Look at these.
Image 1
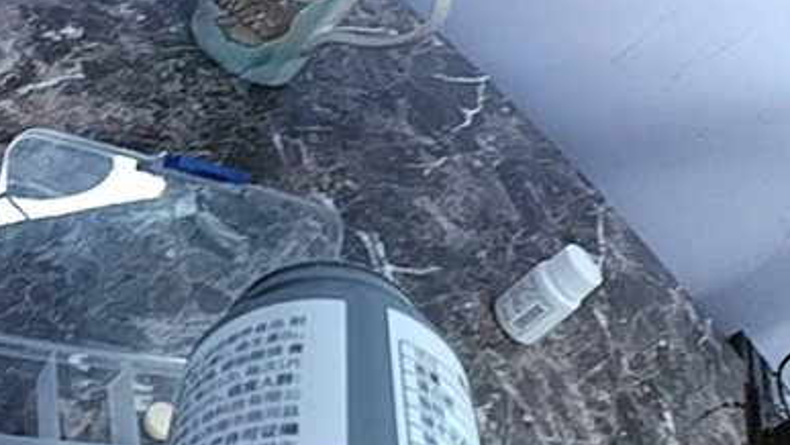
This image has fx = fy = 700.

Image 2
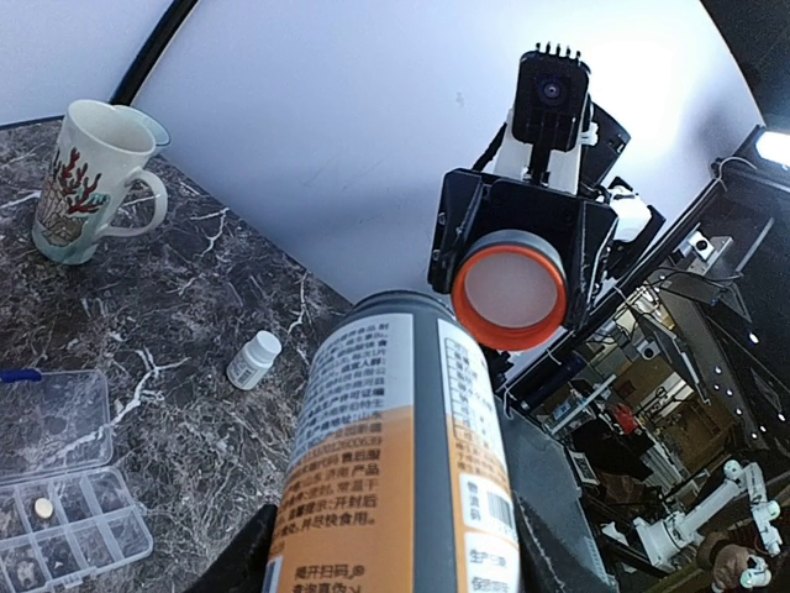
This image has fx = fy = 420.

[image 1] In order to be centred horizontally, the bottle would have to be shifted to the left.
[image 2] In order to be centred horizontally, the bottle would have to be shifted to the right.
